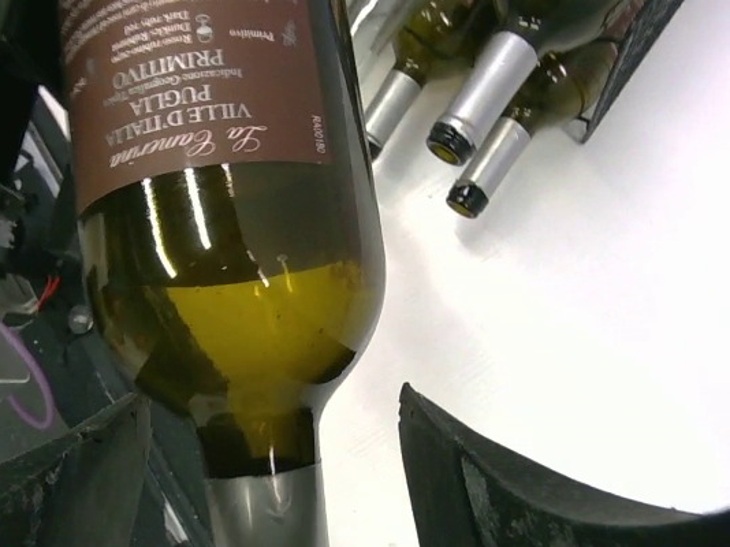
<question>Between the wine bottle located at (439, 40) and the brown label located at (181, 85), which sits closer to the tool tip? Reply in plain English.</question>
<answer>It's the brown label.</answer>
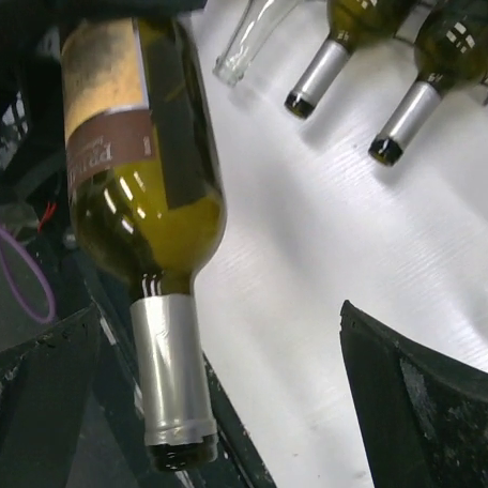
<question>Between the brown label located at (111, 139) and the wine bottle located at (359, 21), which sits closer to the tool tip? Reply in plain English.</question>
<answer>It's the brown label.</answer>
